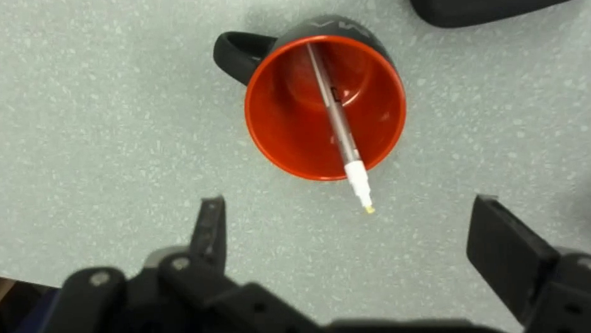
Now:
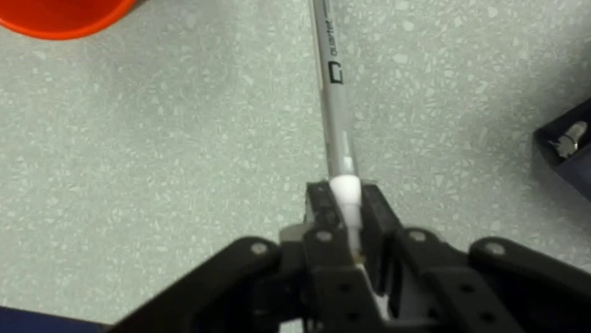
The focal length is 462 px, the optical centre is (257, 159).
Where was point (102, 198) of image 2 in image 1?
[270, 239]
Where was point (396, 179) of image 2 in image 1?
hidden
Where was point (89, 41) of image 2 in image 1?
hidden
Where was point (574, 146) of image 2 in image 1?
out of view
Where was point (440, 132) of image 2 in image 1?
[537, 203]
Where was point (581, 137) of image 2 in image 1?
out of view
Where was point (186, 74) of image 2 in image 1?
hidden
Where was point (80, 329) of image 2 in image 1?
hidden
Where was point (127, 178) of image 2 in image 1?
[293, 225]
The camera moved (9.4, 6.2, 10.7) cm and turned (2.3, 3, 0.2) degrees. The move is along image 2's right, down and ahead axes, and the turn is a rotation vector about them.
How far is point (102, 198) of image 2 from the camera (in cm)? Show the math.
Match in image 1: (270, 239)
Lens distortion: small
With the camera's turn undone = (270, 239) rotated by (-2.3, -3, -0.2) degrees = (246, 258)
Disparity in x = 246 - 102 = 144 px
Pixels from centre = 246 - 257 = -11 px
Depth = (focal length * move right - pixels from centre * move ahead) / disparity = (462 * 9.4 - (-11) * 10.7) / 144 = (4342.8 - (-117.7)) / 144 = 4460.5 / 144 = 31.0 cm
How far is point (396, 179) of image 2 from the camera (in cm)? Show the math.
Match in image 1: hidden, so can't triangulate
Depth by eye: about 27.1 cm
